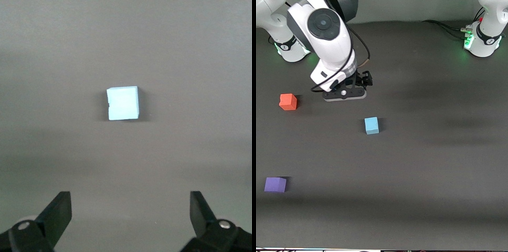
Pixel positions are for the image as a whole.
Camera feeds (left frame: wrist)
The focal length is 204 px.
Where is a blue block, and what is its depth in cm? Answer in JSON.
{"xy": [123, 102], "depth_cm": 40.1}
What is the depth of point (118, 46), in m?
0.426
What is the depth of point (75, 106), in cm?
45.8
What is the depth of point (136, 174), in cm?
50.3
